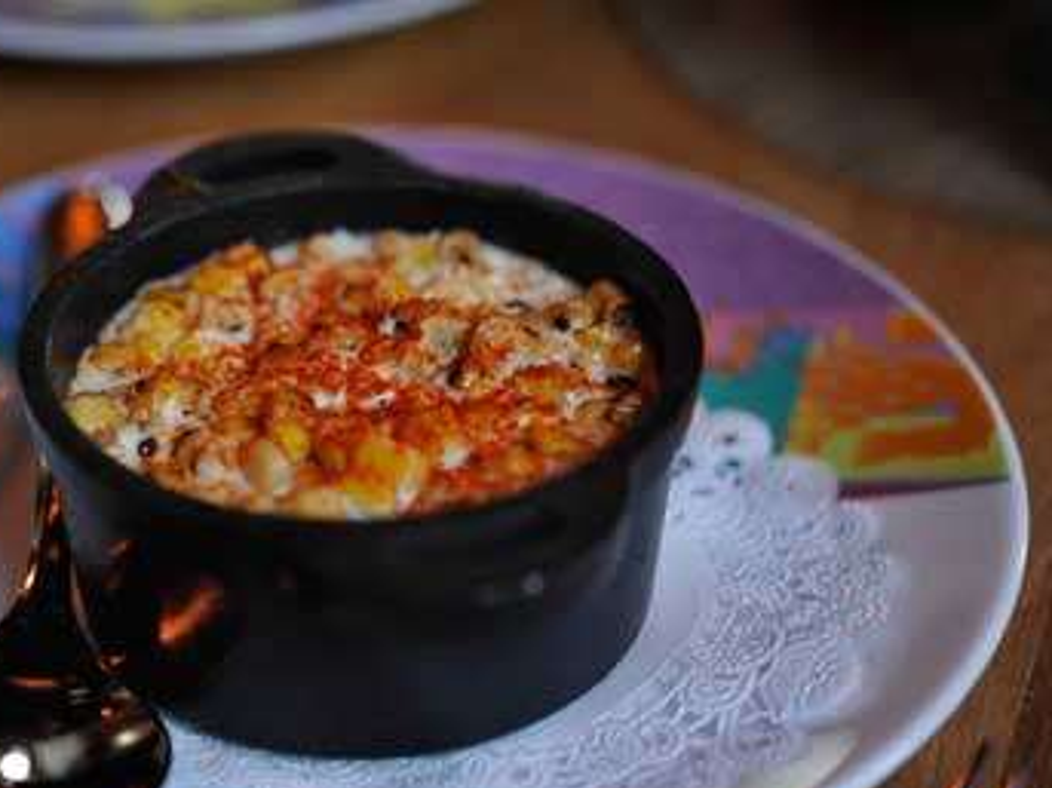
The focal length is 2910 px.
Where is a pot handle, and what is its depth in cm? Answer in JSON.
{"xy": [268, 167], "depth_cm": 53.5}
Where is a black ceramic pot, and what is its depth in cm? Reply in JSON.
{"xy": [357, 581], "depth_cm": 42.1}
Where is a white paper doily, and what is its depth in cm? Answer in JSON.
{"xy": [645, 737], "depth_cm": 44.6}
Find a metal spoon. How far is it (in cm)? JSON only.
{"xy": [35, 682], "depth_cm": 45.1}
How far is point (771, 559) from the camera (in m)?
0.480
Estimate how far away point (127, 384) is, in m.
0.476
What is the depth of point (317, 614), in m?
0.428
